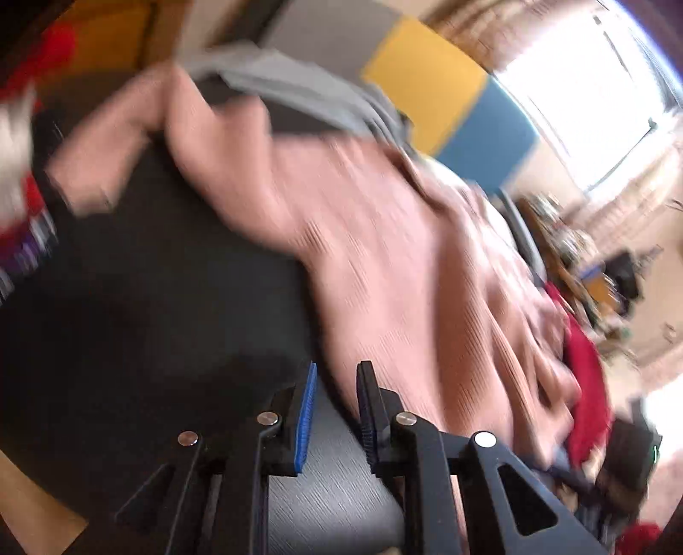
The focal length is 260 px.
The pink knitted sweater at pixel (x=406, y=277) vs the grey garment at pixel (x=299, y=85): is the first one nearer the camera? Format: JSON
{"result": true}
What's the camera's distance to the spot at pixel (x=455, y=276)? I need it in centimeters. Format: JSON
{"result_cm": 28.0}
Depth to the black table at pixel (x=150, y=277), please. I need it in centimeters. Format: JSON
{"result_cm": 13.9}
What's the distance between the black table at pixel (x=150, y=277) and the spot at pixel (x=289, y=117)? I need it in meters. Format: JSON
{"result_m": 0.309}
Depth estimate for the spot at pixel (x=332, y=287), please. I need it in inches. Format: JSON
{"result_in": 7.8}
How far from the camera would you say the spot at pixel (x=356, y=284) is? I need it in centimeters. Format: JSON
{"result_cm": 21.2}
